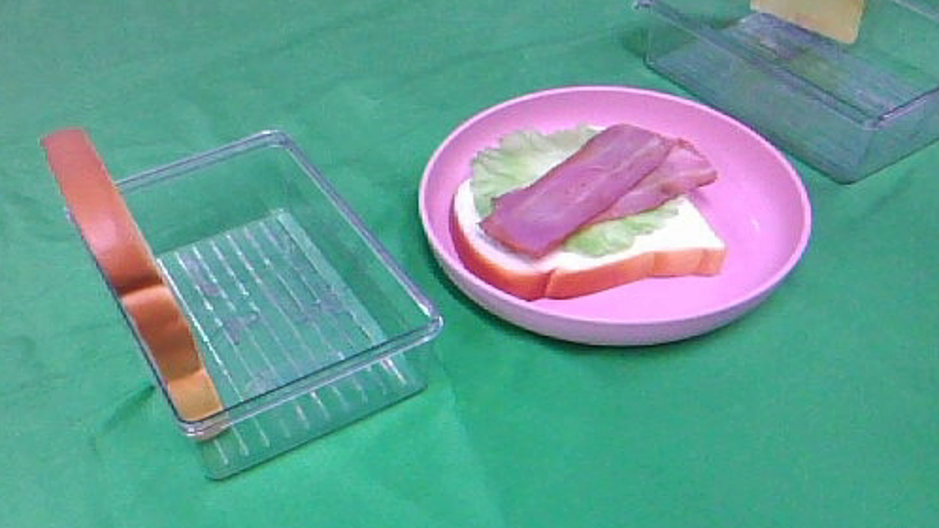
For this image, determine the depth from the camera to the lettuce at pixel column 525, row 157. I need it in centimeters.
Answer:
55.3
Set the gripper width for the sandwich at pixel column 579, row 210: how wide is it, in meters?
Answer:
0.133
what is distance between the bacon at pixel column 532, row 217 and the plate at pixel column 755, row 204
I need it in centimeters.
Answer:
13.6
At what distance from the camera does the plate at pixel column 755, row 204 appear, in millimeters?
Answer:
533
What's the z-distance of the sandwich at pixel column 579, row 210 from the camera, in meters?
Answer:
0.500
